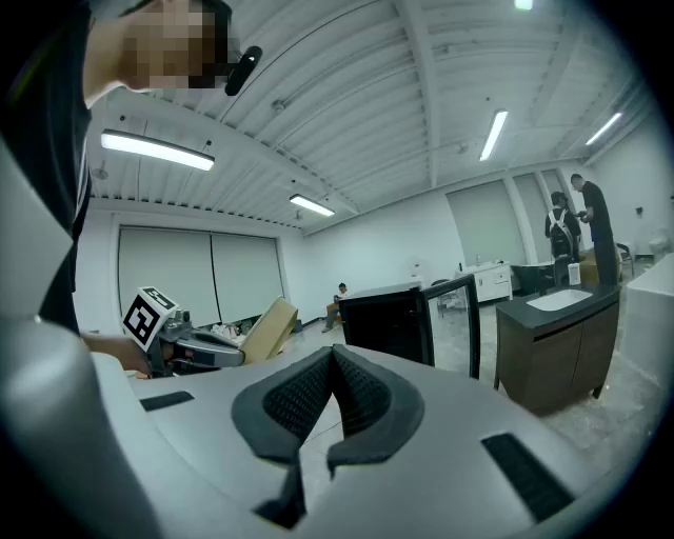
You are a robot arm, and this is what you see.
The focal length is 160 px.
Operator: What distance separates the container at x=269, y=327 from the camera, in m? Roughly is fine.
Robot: Maybe 0.25 metres.
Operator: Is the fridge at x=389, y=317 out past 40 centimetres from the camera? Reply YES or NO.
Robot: YES
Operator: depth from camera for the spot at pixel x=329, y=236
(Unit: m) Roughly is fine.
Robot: 4.58 metres from the camera.
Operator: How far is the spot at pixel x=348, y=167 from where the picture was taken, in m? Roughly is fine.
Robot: 2.50 metres, roughly.
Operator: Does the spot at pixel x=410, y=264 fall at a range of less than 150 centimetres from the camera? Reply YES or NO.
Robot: NO
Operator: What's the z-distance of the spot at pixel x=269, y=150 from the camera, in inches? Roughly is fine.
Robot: The depth is 66 inches.
